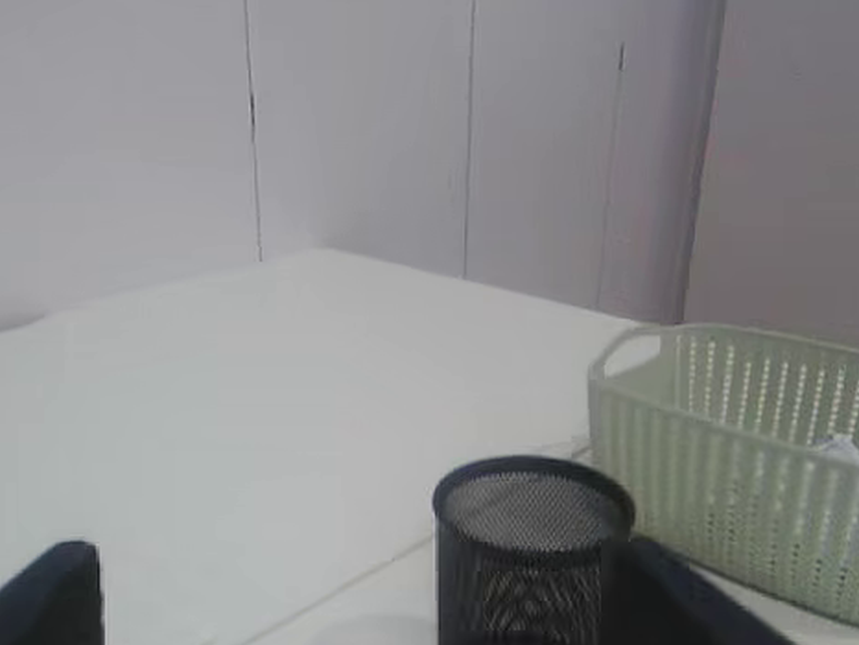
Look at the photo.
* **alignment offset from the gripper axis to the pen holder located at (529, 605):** right 7.1 cm; down 14.2 cm
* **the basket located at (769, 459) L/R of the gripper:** right
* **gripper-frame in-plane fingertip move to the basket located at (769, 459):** right 20.7 cm; down 13.1 cm
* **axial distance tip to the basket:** 30.0 cm
